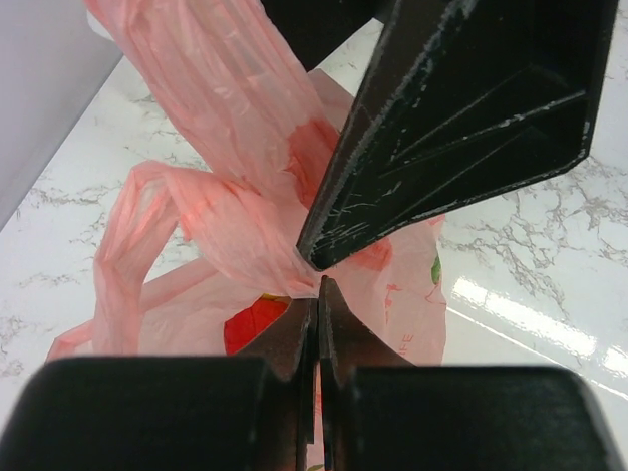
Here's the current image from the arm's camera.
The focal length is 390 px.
(1) Please identify which of pixel (83, 168) and pixel (524, 289) is nearest the camera.
Solution: pixel (524, 289)
(2) Can you tell if pixel (234, 144) is more than 20 cm away from the camera? (yes/no)
Solution: No
(3) Pixel (302, 112) — depth (centimeters)? Number only.
Solution: 13.0
(4) Estimate the distance between the camera and pixel (544, 152). [centimeters] Number only.
Solution: 10.2
(5) need distance pixel (577, 240) to pixel (524, 289)
[centimeters] Number only.
Solution: 6.8
